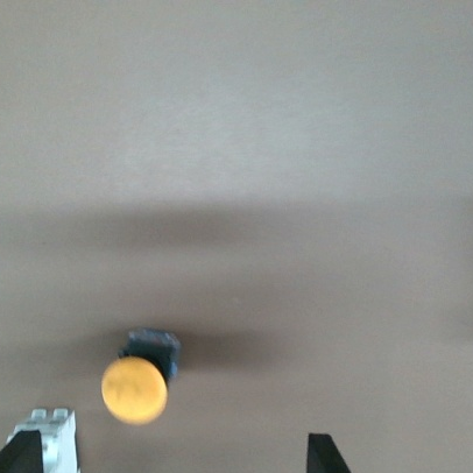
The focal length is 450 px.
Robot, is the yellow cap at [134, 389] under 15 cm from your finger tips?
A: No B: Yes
B
